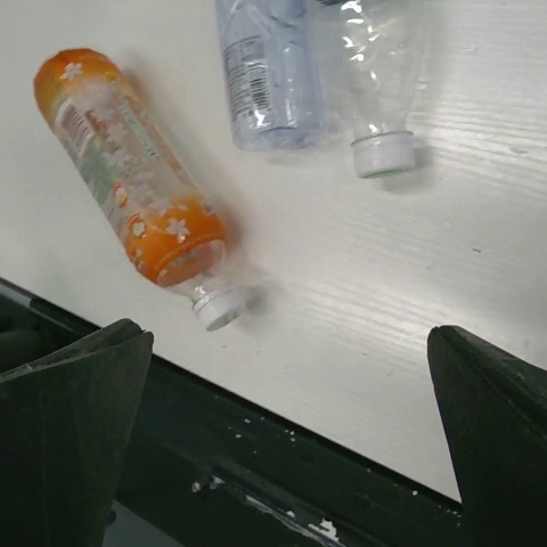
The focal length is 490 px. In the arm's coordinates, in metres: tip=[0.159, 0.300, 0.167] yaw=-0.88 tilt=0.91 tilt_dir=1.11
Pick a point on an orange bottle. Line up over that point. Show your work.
Orange bottle: pixel (129, 171)
Spot straight below the gripper: (416, 286)
Offset right in the picture ~ -0.170 m
Offset up in the picture ~ 0.071 m
Picture right, in the arm's axes = (cos(yaw), sin(yaw)) = (cos(-0.88), sin(-0.88)) = (0.637, -0.771)
Picture up, in the arm's axes = (-sin(yaw), cos(yaw)) = (0.771, 0.637)
Move = offset right * picture right + offset up * picture up = -0.170 * (0.637, -0.771) + 0.071 * (0.771, 0.637) = (-0.054, 0.176) m
New position = tip + move = (0.159, 0.300) + (-0.054, 0.176) = (0.105, 0.476) m
Length of the move = sqrt((-0.054)**2 + 0.176**2) = 0.184 m
Lined up before the move (within 0.02 m)? 0.184 >= 0.02, so no
